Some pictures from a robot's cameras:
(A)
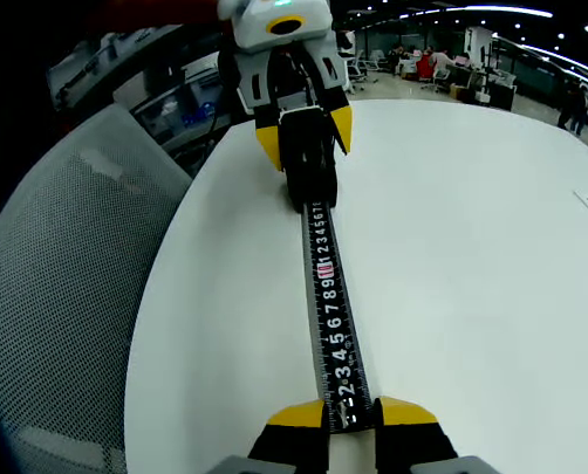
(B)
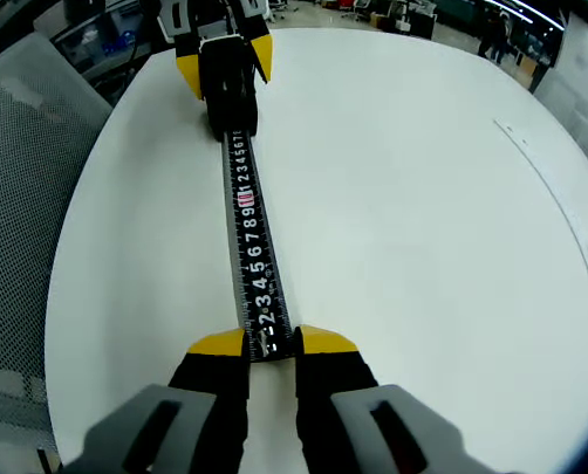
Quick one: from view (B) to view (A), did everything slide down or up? down
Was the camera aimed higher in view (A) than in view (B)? yes
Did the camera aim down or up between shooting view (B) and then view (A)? up
